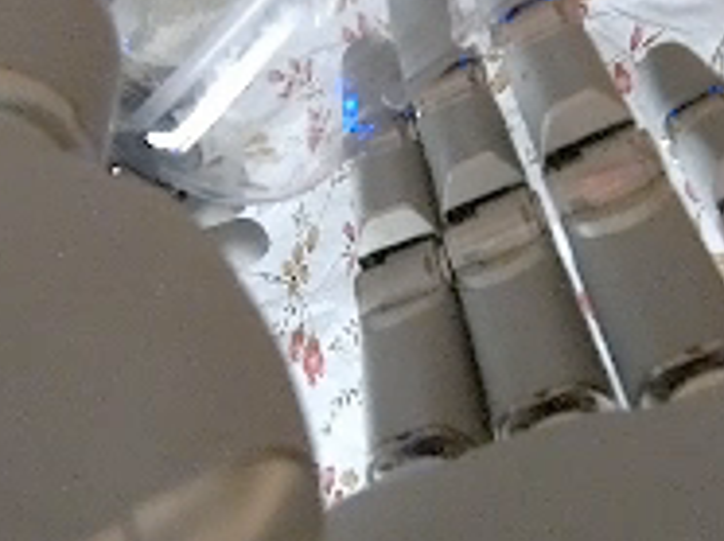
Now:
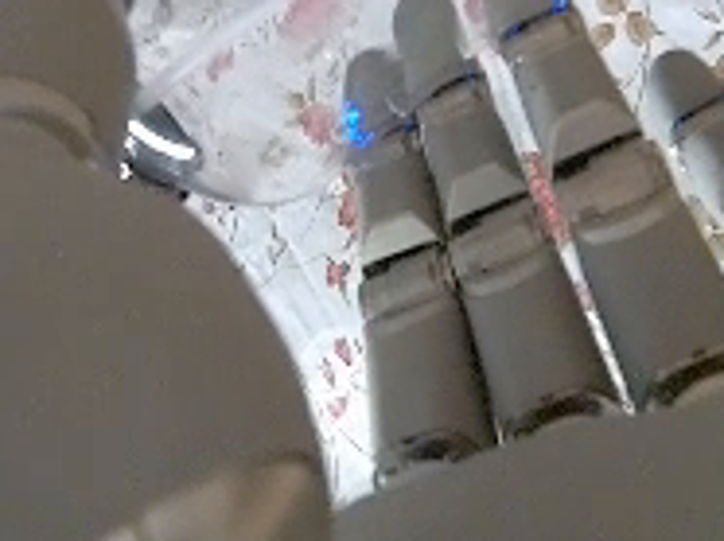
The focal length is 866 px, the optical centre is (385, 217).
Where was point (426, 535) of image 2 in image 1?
on the gripper
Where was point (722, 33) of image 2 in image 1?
out of view
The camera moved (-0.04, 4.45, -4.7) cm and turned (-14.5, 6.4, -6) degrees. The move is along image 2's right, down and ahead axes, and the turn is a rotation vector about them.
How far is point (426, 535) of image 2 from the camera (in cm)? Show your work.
Match in image 1: it moves with the camera, so can't triangulate
Depth: about 6.7 cm
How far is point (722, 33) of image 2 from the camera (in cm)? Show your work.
Match in image 1: out of view, so can't triangulate
Depth: about 55.0 cm
